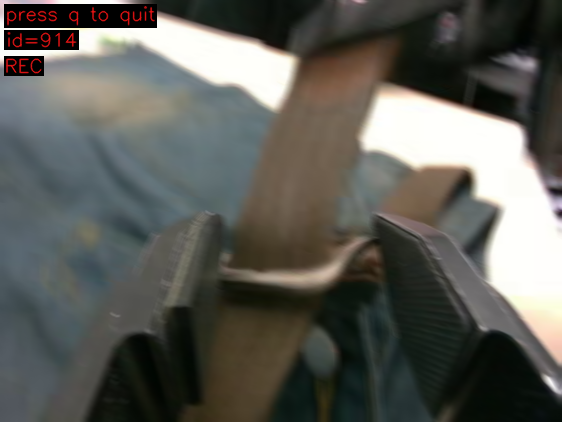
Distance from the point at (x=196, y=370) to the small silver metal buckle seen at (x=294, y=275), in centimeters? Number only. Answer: 4.3
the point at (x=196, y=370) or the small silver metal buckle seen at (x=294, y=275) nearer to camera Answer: point at (x=196, y=370)
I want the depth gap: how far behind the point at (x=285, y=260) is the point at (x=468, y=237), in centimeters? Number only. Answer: 10.3
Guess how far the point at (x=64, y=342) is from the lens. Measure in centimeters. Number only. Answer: 14.9
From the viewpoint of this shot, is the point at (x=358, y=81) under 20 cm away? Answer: Yes.
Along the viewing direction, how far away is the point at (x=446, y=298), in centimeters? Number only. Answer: 6.1
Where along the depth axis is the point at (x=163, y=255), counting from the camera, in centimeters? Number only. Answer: 6.8
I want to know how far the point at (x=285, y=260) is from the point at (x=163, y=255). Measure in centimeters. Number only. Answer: 4.7
